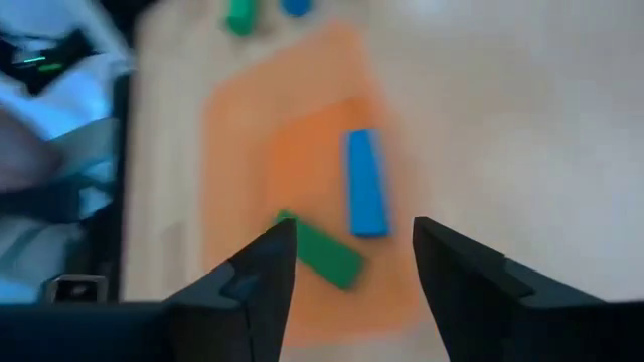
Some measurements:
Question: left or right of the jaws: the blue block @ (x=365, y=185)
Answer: Right.

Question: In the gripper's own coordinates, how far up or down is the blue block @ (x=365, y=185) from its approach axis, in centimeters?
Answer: 2.6 cm down.

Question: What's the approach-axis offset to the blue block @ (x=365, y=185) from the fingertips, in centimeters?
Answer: 10.9 cm.

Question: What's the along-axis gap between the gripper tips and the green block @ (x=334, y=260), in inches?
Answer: 3.7 in.

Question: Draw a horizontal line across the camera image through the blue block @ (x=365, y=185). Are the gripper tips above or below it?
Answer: Below.

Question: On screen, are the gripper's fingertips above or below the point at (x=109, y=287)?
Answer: Above.

